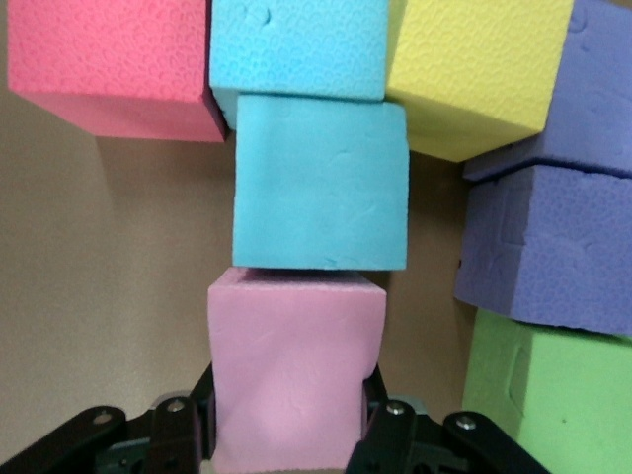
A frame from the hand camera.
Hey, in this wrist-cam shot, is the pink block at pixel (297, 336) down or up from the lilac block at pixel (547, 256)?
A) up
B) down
B
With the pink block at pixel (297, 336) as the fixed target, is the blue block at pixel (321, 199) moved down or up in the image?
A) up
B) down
B
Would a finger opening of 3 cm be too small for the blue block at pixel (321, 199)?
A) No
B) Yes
B
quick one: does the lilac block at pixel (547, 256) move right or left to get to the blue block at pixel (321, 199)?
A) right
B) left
B
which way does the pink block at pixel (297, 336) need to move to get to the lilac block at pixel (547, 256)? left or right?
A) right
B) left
A
